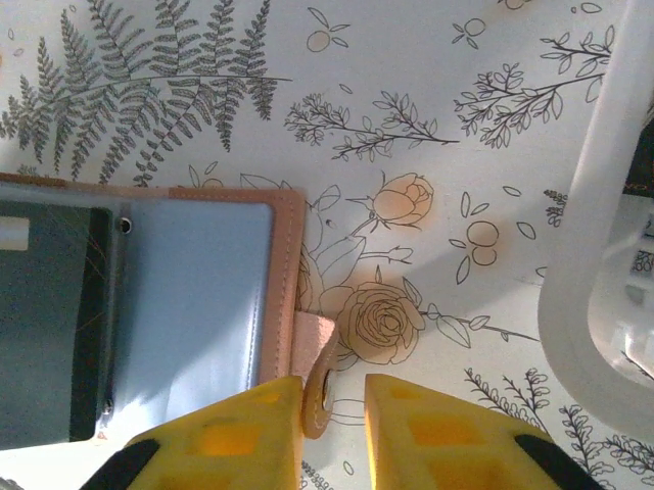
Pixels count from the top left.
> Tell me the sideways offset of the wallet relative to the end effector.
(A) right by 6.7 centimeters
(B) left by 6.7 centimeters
B
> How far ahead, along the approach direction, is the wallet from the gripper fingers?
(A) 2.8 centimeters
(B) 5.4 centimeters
B
